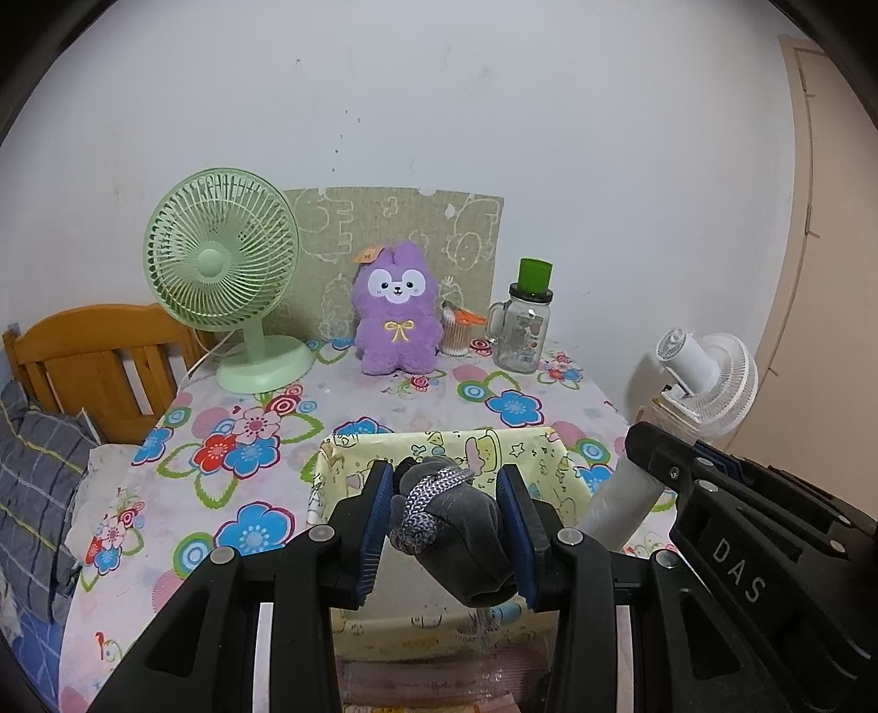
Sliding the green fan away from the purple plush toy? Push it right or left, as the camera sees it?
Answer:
Left
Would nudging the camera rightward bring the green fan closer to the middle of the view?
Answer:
No
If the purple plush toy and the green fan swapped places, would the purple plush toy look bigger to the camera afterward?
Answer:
Yes
